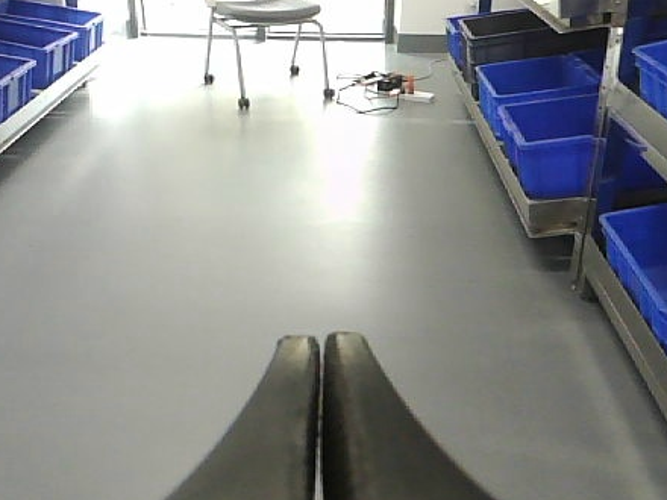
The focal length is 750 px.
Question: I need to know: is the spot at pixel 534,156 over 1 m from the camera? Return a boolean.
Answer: True

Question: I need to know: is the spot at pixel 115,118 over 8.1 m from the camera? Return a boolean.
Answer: False

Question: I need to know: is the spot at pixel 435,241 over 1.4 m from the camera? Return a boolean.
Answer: True

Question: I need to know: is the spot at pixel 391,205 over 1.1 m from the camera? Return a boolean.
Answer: True

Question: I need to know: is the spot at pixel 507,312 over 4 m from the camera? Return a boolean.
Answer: False

